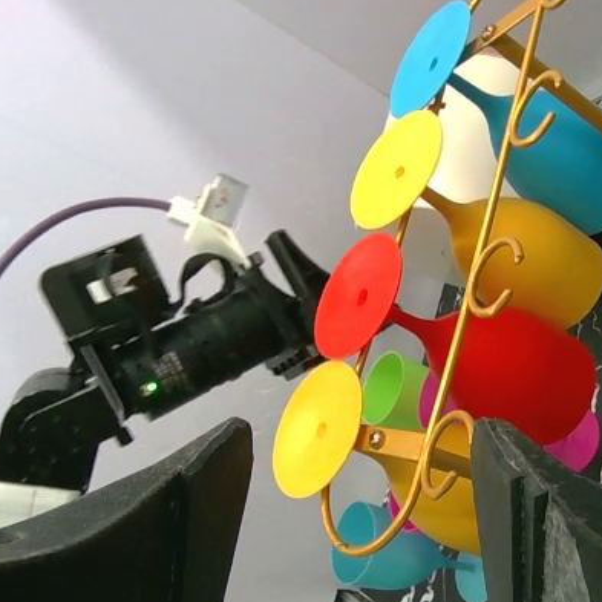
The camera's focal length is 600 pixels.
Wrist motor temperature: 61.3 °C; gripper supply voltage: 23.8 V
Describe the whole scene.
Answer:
Colorful plastic stemmed goblets hang upside down in a gold-colored metal rack, with more colorful cups beyond it. A black robotic gripper with a cable attached is on the left, and two dark gripper fingers show at the bottom edge. The background is a plain pale grey surface.
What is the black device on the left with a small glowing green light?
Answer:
It is part of a robot arm with a gripper.
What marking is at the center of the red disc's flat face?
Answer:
A small round dot
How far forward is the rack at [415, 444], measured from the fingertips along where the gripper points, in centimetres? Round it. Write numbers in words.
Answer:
five centimetres
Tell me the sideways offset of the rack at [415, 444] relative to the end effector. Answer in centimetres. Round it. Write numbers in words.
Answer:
right: two centimetres
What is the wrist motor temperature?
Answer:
61.3 °C
